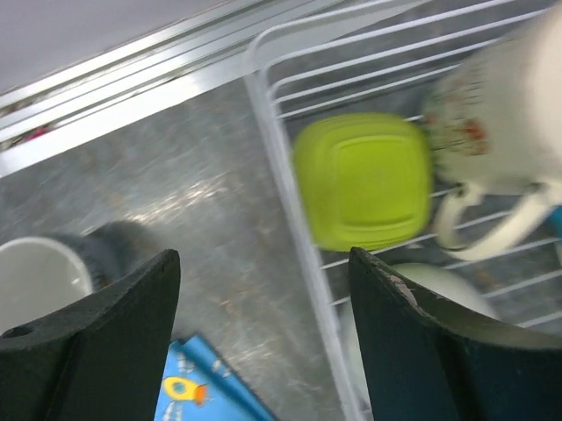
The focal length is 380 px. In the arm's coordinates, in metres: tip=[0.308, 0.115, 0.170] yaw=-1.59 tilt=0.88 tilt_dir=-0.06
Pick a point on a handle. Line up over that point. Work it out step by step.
Handle: at (547, 195)
Where the gripper would land: (255, 233)
Gap right in the picture ≈ 0.146 m
Gap up in the picture ≈ 0.026 m
Picture right, in the arm's axes = (cos(yaw), sin(yaw)) = (cos(-1.59), sin(-1.59)) = (-0.019, -1.000)
Picture up, in the arm's axes = (-sin(yaw), cos(yaw)) = (1.000, -0.019)
Move = gap right * picture right + gap up * picture up = 0.146 * (-0.019, -1.000) + 0.026 * (1.000, -0.019) = (0.023, -0.146) m
New position = tip + move = (0.308, 0.115) + (0.023, -0.146) = (0.331, -0.031) m
Distance to move = sqrt(0.023^2 + (-0.146)^2) = 0.148 m
Lined up before moving (within 0.02 m)? 0.148 >= 0.02, so no
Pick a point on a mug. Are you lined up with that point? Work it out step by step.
Mug: at (529, 111)
Where the gripper would land: (255, 233)
Gap right in the picture ≈ 0.127 m
Gap up in the picture ≈ 0.065 m
Picture right, in the arm's axes = (cos(yaw), sin(yaw)) = (cos(-1.59), sin(-1.59)) = (-0.019, -1.000)
Picture up, in the arm's axes = (-sin(yaw), cos(yaw)) = (1.000, -0.019)
Move = gap right * picture right + gap up * picture up = 0.127 * (-0.019, -1.000) + 0.065 * (1.000, -0.019) = (0.063, -0.128) m
New position = tip + move = (0.308, 0.115) + (0.063, -0.128) = (0.371, -0.013) m
Distance to move = sqrt(0.063^2 + (-0.128)^2) = 0.143 m
Lined up (within 0.02 m)? 0.143 >= 0.02, so no
